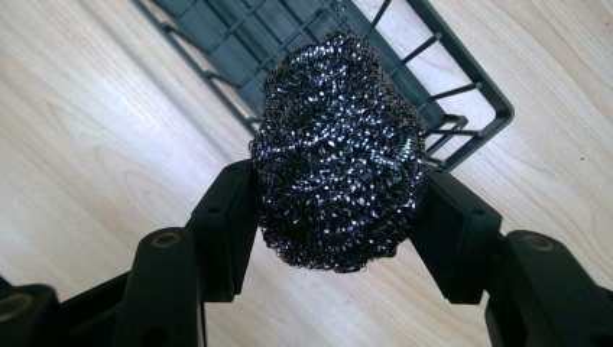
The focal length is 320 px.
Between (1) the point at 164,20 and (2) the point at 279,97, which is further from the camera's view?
(1) the point at 164,20

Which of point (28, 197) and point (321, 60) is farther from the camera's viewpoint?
point (28, 197)

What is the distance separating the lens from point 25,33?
0.232 metres

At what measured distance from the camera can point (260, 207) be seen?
0.088 m

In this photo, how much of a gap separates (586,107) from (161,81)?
0.316 metres

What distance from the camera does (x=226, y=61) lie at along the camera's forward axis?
225 millimetres

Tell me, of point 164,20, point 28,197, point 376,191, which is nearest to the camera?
point 376,191

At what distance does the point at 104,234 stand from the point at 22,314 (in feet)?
0.768

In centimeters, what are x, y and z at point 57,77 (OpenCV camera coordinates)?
(-18.8, -7.2, 23.5)

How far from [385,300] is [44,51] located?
0.324 meters

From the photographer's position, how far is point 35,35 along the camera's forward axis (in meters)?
0.232

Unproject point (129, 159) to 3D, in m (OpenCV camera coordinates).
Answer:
(-0.137, -0.010, 0.242)

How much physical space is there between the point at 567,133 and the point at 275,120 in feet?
0.827

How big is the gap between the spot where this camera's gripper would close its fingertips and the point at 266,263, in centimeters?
15.9

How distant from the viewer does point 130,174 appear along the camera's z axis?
24.4cm

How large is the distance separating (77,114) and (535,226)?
364mm

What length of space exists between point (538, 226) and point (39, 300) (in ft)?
0.971

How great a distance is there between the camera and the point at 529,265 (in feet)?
0.202

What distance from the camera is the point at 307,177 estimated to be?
0.080 metres

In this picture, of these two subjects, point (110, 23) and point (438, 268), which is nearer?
point (438, 268)

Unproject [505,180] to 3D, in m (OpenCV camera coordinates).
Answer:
(0.152, 0.005, 0.238)

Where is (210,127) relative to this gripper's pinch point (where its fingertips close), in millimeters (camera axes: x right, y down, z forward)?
(-81, -41, 125)

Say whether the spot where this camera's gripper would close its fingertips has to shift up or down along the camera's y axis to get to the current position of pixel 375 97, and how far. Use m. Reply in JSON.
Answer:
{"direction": "up", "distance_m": 0.026}

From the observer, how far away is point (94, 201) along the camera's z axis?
248 millimetres

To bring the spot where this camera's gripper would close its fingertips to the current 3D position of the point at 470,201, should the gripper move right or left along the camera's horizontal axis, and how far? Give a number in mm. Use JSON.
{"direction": "right", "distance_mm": 31}

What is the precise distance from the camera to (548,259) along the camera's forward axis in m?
0.063

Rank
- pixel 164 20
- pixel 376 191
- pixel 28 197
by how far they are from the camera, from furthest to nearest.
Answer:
pixel 28 197 > pixel 164 20 > pixel 376 191
